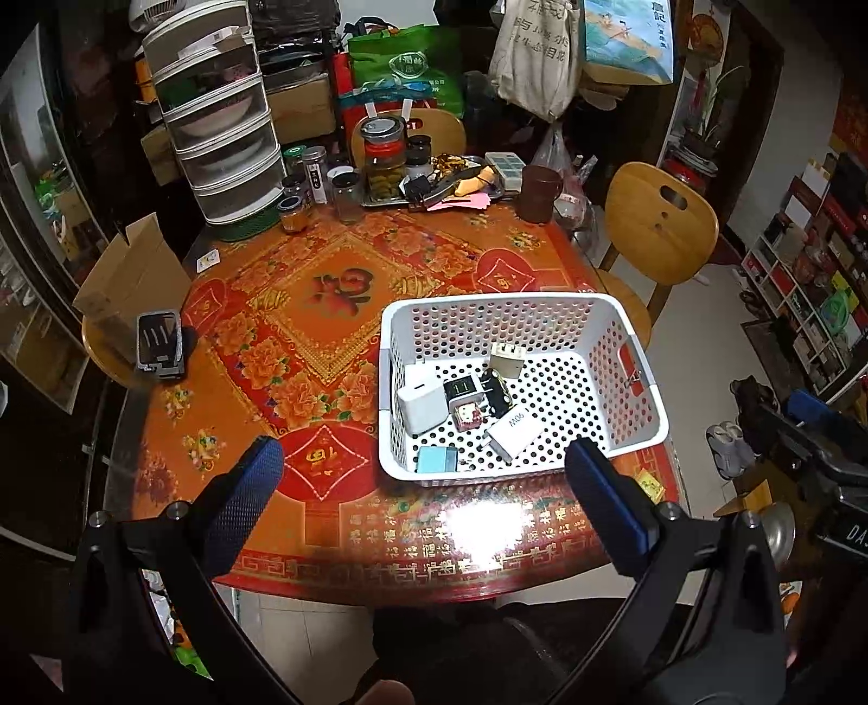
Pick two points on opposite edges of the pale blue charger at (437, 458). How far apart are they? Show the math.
Physical size ≈ 4.9 cm
Edge pixels: (416, 459), (457, 458)
Size in the image = √((457 - 416)² + (459 - 458)²) = 41 px
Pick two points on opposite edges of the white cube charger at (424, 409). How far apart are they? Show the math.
Physical size ≈ 6.7 cm
Edge pixels: (416, 377), (430, 428)
Size in the image = √((430 - 416)² + (428 - 377)²) = 53 px
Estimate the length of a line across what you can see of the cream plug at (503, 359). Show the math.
Physical size ≈ 4.9 cm
Edge pixels: (489, 355), (523, 365)
Size in the image = √((523 - 489)² + (365 - 355)²) = 35 px
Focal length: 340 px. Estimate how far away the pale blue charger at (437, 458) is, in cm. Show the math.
Depth = focal length · physical size / size in the image = 340 · 4.9 / 41 = 40.6 cm
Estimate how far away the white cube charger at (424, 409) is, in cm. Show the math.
Depth = focal length · physical size / size in the image = 340 · 6.7 / 53 = 43.0 cm
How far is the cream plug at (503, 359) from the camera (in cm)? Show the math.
Depth = focal length · physical size / size in the image = 340 · 4.9 / 35 = 47.6 cm
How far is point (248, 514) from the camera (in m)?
0.087
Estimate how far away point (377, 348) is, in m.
0.526
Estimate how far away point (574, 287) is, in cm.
59.6
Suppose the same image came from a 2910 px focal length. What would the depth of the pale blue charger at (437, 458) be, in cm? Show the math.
Depth = focal length · physical size / size in the image = 2910 · 4.9 / 41 = 347.8 cm
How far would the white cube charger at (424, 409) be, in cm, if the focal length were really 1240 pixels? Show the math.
Depth = focal length · physical size / size in the image = 1240 · 6.7 / 53 = 156.8 cm
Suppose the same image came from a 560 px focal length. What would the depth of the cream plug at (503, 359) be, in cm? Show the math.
Depth = focal length · physical size / size in the image = 560 · 4.9 / 35 = 78.4 cm
